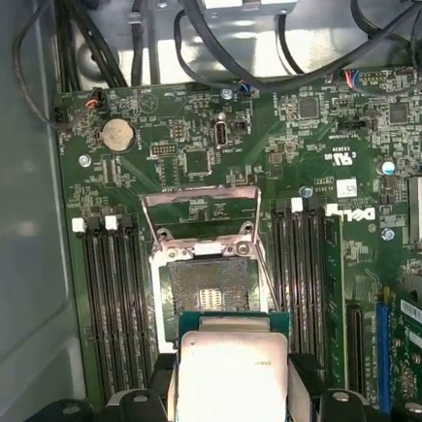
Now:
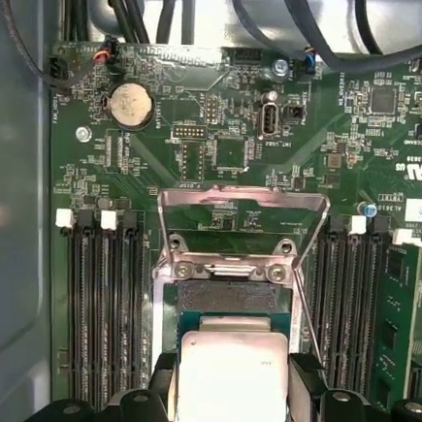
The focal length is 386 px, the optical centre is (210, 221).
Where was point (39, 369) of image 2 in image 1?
[71, 342]
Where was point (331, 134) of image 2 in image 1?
[271, 138]
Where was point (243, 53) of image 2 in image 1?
[196, 86]
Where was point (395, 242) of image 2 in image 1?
[326, 214]
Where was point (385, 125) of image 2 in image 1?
[312, 126]
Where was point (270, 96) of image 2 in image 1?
[220, 116]
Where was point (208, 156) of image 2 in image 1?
[180, 166]
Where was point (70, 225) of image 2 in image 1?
[83, 230]
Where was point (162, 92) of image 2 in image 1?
[140, 122]
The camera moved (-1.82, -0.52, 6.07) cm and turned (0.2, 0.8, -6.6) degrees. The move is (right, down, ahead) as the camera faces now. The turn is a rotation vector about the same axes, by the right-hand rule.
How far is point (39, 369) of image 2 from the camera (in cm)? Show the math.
Match in image 1: (71, 342)
Lens distortion: small
Without the rotation = (71, 342) rotated by (-0.2, -0.8, 6.6) degrees = (52, 327)
Parallax in y = 327 − 369 = -42 px
Pixels from centre = 327 − 221 = 106 px
Depth = (focal length × move down − pixels from centre × move ahead) ÷ parallax = (386 × (-0.52) − 106 × 6.07) ÷ (-42) = (-200.72 − 643.42) ÷ (-42) = -844.14 ÷ (-42) = 20.1 cm
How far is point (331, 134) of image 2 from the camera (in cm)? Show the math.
Match in image 1: (271, 138)
Lens distortion: small
Without the rotation = (271, 138) rotated by (-0.2, -0.8, 6.6) degrees = (274, 147)
Parallax in x = 274 − 331 = -57 px
Pixels from centre = 274 − 210 = 64 px
Depth = (focal length × move right − pixels from centre × move ahead) ÷ parallax = (386 × (-1.82) − 64 × 6.07) ÷ (-57) = (-702.52 − 388.48) ÷ (-57) = -1091 ÷ (-57) = 19.1 cm
